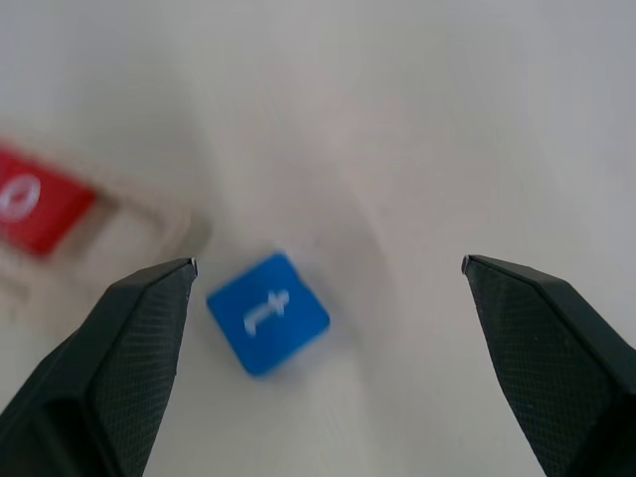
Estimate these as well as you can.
(1) What's the range from the camera to point 397,353?
Solution: 5.5 inches
(2) Check the photo: how much farther is point 335,192 than point 340,354?
Solution: 1.1 inches
(3) Please tell me the depth of point 241,352 as seen from the camera.
Solution: 5.2 inches
